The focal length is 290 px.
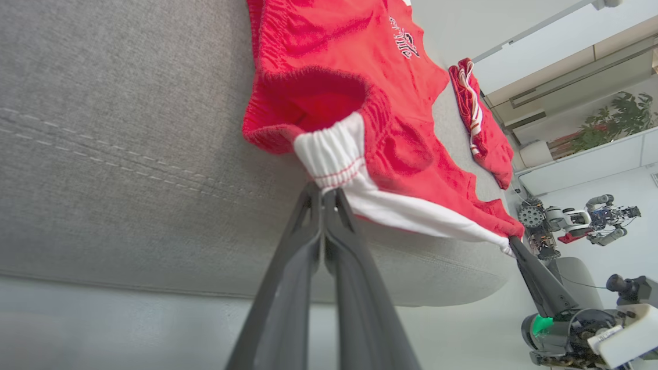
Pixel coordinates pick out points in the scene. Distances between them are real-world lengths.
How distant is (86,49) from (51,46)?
12 mm

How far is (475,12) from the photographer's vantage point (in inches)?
30.96

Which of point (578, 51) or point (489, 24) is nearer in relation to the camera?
point (489, 24)

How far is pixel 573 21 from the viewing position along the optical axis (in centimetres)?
224.4

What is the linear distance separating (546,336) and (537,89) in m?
3.495

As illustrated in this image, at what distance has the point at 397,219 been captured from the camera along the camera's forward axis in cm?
15.8

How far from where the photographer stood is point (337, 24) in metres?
0.178

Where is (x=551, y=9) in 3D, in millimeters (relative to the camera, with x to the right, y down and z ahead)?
(614, -484, 767)

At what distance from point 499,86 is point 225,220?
3.503 m

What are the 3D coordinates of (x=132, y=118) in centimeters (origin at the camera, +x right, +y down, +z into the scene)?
(-8.7, -2.9, 11.9)

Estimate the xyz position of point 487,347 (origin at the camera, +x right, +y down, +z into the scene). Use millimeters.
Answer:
(578, 593, 1063)

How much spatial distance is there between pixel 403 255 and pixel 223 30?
0.798 ft

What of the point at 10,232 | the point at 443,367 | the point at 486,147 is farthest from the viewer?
the point at 443,367

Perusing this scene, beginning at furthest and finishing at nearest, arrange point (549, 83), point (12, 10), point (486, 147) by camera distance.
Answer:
point (549, 83)
point (486, 147)
point (12, 10)

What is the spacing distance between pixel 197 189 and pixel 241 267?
77 millimetres

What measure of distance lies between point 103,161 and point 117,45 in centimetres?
5.1

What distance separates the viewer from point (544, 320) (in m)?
0.267

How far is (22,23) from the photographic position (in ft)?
0.297

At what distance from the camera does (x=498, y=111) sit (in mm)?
3236

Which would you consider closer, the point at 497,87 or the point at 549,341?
the point at 549,341

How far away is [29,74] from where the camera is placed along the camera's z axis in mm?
94

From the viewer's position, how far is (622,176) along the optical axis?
8.336ft

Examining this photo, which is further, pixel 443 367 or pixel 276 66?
pixel 443 367
